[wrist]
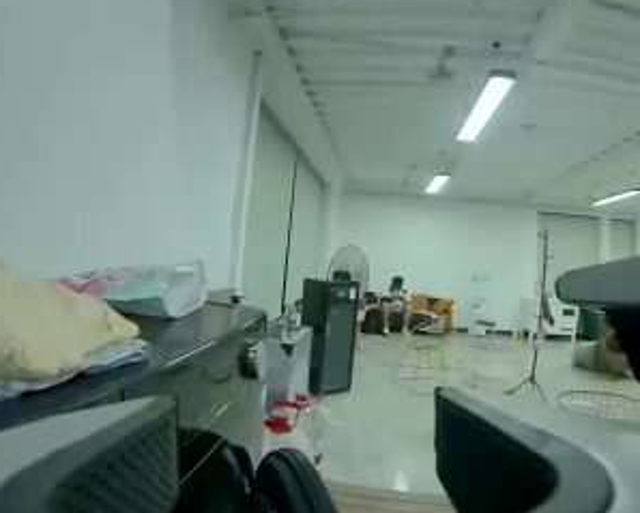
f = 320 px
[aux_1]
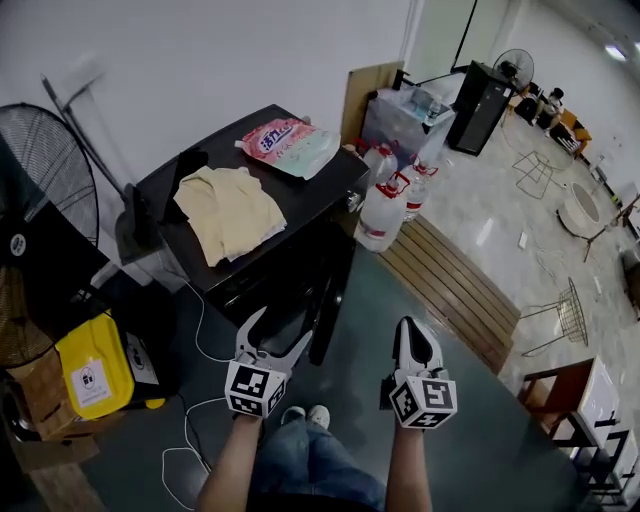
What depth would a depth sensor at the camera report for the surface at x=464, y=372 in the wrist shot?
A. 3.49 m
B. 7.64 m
A. 3.49 m
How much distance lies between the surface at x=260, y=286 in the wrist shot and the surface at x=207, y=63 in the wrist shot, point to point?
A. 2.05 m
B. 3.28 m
A. 2.05 m
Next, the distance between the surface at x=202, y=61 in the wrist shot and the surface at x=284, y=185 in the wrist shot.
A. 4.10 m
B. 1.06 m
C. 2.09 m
C. 2.09 m
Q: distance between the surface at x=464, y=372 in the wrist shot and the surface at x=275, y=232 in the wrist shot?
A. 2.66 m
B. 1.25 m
A. 2.66 m
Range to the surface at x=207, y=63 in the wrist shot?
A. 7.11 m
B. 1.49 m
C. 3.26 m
B. 1.49 m
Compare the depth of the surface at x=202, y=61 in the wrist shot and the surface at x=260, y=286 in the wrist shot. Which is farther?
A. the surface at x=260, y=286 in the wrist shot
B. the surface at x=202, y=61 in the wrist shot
A. the surface at x=260, y=286 in the wrist shot
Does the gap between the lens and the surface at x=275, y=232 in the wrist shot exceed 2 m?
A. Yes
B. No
A. Yes
